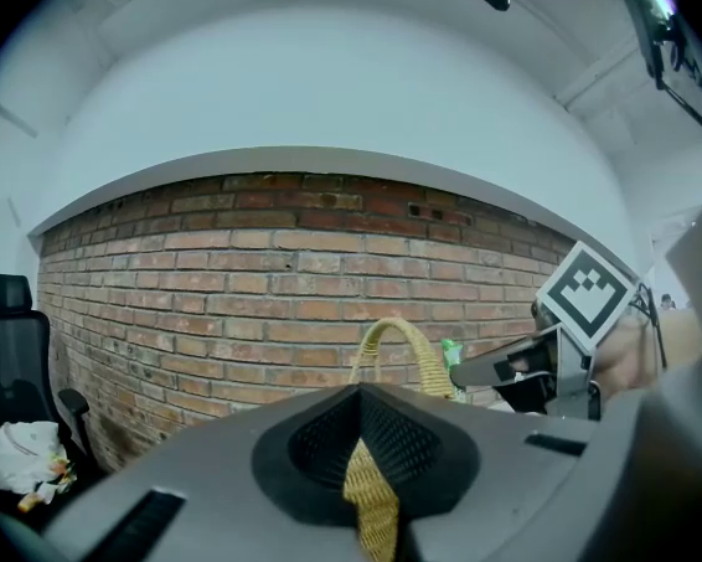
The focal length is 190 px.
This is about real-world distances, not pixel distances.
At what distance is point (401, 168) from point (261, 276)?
0.44 m

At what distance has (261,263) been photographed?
0.45m

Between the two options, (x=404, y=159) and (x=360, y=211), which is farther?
(x=360, y=211)

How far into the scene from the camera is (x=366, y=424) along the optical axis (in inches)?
3.60

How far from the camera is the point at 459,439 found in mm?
44

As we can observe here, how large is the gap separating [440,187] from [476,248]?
22.5 cm

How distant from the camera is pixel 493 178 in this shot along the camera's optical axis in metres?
0.40

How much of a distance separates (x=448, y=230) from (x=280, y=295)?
0.51 m

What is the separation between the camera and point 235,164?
38.7 centimetres

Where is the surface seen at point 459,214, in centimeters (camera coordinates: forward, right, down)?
(53.4, 34.5, -21.9)

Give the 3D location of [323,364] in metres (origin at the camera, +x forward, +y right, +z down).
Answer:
(0.441, -0.071, 0.208)

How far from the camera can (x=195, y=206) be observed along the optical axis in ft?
1.47

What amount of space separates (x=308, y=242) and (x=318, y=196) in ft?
0.44

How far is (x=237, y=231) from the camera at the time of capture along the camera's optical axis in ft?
1.50

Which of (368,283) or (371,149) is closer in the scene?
(371,149)

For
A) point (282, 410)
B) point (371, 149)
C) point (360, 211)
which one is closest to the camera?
point (282, 410)

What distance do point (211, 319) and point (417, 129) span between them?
0.71 m

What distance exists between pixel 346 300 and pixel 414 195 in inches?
14.64

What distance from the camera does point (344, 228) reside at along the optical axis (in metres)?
0.49

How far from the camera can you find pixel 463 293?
19.93 inches

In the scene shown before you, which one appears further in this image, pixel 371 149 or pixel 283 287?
pixel 283 287

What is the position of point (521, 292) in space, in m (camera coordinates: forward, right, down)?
(0.537, 0.619, 0.033)

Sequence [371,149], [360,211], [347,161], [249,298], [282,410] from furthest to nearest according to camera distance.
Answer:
[360,211], [249,298], [347,161], [371,149], [282,410]
